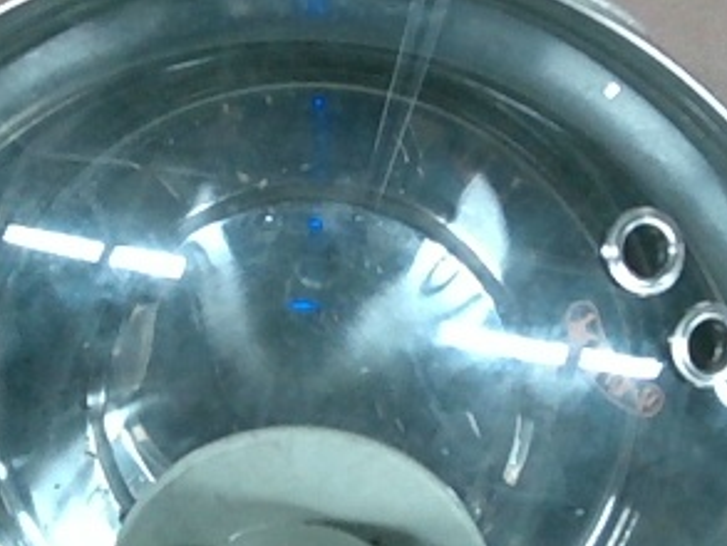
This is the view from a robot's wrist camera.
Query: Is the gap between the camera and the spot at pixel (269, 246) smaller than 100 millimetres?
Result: No
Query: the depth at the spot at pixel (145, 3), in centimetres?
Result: 17.3 centimetres
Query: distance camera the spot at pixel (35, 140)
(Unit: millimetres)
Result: 184 millimetres
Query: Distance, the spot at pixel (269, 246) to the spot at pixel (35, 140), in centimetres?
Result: 5.0 centimetres
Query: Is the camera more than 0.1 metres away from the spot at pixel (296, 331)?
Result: Yes
